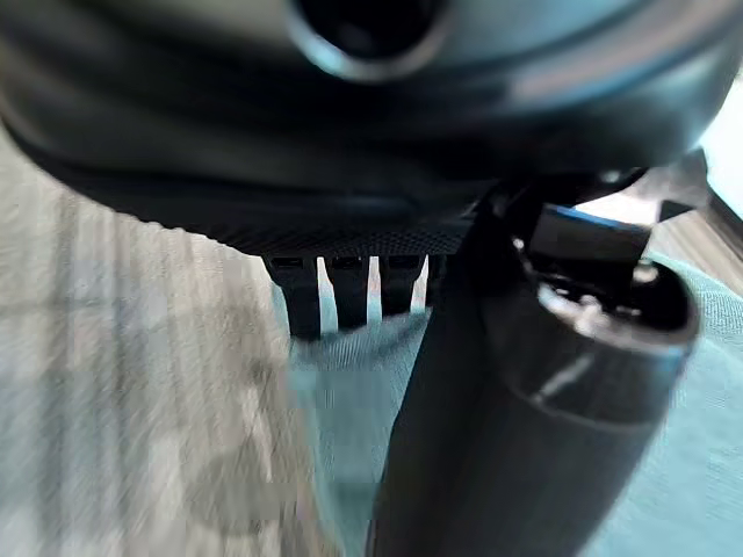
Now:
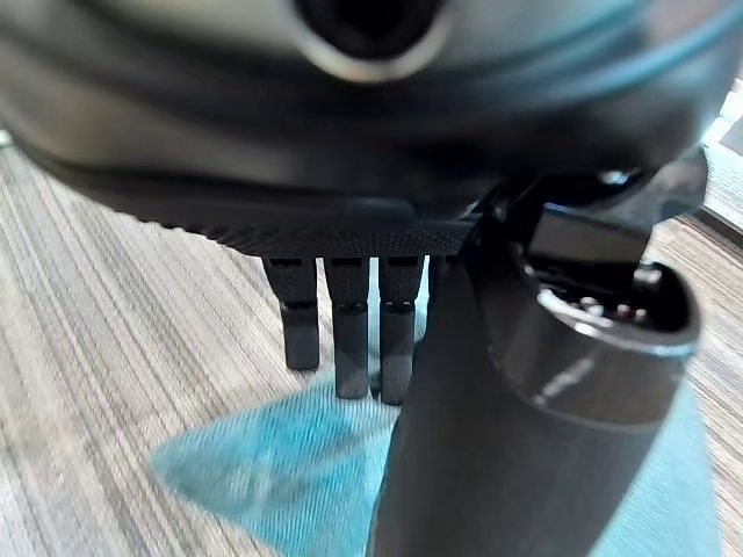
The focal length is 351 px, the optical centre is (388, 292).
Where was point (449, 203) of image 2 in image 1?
on the gripper
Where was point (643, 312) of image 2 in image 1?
on the gripper
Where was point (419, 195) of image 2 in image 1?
on the gripper
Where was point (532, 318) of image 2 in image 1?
on the gripper
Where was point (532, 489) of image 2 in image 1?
on the gripper
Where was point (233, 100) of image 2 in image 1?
on the gripper
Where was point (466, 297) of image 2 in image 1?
on the gripper
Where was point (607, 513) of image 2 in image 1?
on the gripper
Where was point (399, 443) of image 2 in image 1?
on the gripper
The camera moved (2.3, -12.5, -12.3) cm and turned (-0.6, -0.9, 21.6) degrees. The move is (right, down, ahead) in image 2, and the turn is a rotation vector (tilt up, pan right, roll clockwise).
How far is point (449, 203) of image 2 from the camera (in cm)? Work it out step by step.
In image 1: it moves with the camera, so can't triangulate
Depth: about 6.4 cm
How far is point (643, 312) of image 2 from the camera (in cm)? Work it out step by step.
In image 1: it moves with the camera, so can't triangulate
Depth: about 5.6 cm
